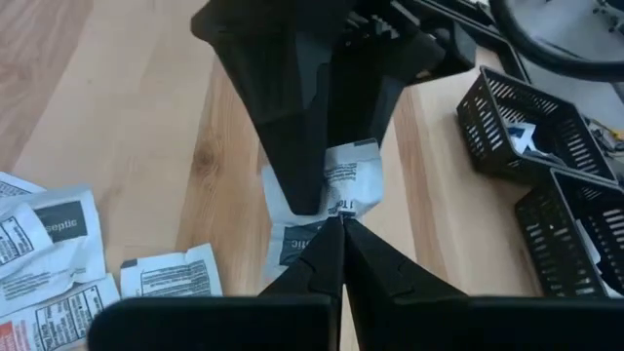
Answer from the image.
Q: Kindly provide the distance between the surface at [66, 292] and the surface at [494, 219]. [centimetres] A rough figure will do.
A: 33
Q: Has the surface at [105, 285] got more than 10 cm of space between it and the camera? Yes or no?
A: yes
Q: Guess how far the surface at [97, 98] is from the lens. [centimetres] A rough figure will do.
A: 20
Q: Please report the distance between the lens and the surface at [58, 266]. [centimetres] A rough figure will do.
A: 15
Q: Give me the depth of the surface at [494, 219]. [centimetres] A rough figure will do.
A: 30
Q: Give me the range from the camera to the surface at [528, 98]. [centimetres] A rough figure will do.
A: 36
